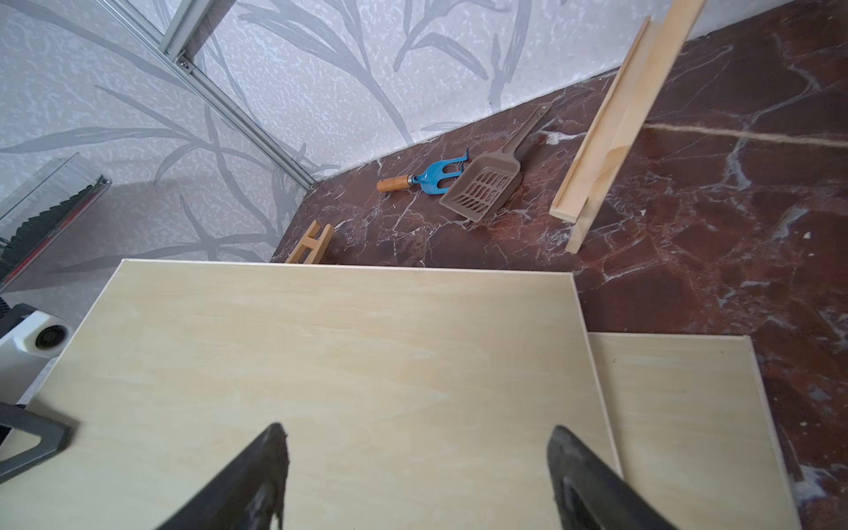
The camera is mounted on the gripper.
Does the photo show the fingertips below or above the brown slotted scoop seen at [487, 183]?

The fingertips appear below the brown slotted scoop seen at [487, 183] in the photo.

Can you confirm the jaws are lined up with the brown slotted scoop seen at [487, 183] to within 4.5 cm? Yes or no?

No

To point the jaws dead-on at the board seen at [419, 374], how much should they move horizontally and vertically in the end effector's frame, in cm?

It's 0.3 cm right and 9.4 cm down in the gripper's frame.

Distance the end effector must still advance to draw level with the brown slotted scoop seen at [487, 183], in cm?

38.3 cm more.

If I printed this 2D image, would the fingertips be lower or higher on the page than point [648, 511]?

The fingertips are higher in the 2D image.

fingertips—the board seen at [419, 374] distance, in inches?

Something like 6.0 in.

